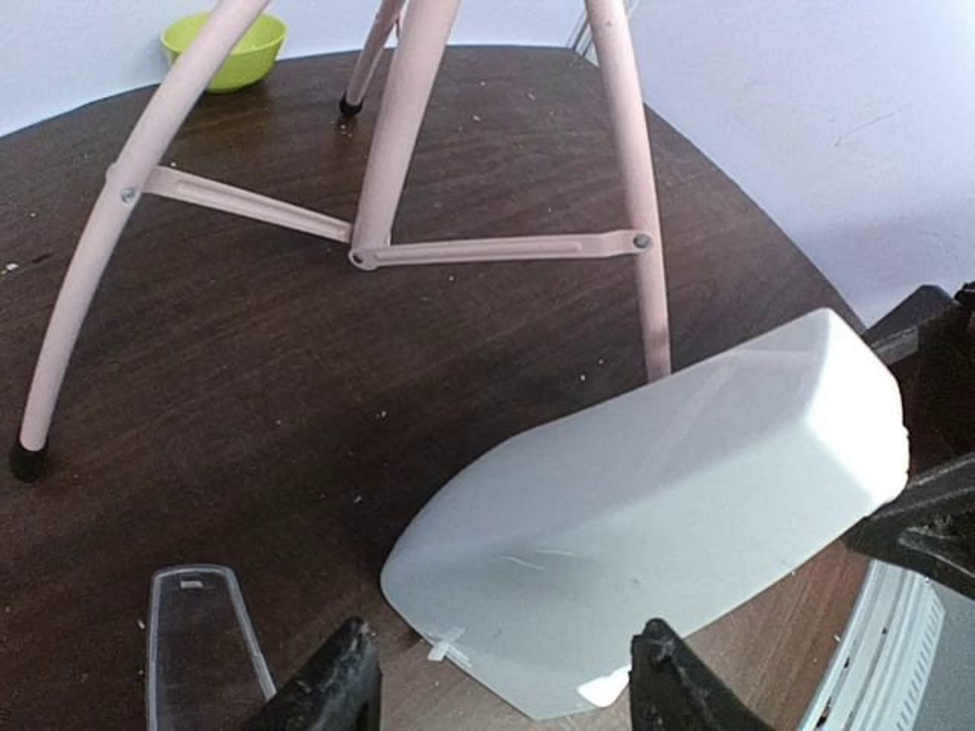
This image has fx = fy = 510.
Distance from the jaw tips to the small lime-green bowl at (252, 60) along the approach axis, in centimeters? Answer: about 34.1 centimeters
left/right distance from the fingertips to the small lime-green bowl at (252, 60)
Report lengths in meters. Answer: left 0.206 meters
